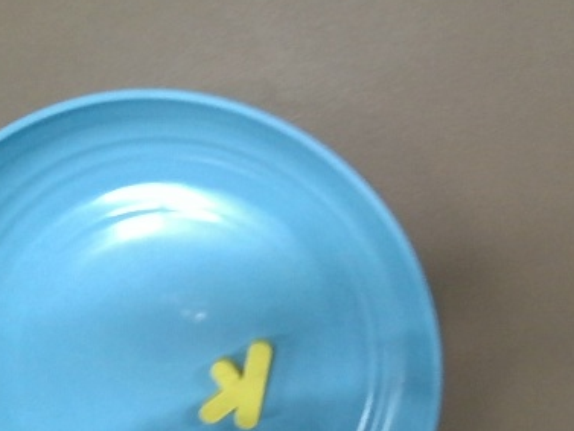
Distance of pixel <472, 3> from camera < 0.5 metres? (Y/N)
Y.

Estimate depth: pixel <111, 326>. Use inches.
8.5 inches, roughly.

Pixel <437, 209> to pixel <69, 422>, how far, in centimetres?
That's roughly 16.2 centimetres.

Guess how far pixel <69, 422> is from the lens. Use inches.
Estimated at 8.5 inches.

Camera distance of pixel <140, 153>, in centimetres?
I'd say 21.2 centimetres.

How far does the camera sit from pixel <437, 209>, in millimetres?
It's 226 millimetres away.

